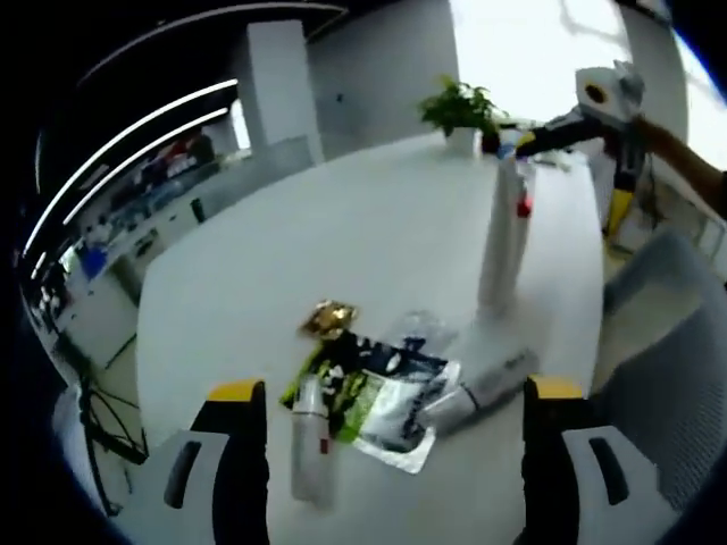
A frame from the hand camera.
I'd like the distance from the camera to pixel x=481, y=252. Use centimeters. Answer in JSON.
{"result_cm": 36.5}

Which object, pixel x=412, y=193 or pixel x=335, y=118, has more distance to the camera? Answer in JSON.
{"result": "pixel x=335, y=118"}

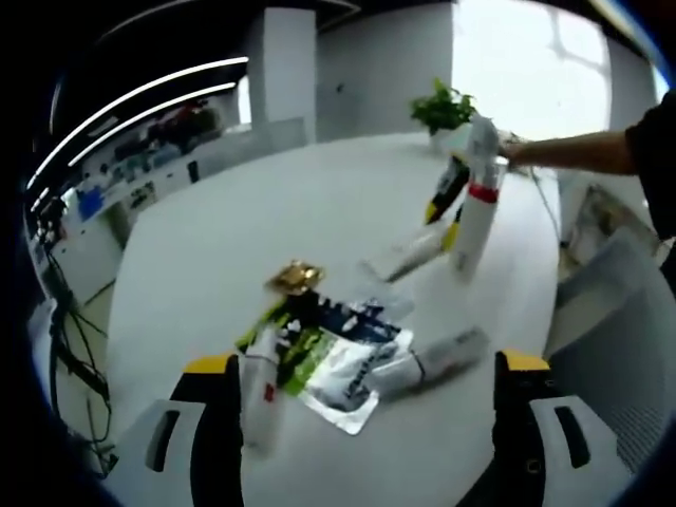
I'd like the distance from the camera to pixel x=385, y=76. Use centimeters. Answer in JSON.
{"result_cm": 202.4}

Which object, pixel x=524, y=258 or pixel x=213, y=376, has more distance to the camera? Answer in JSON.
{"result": "pixel x=524, y=258"}

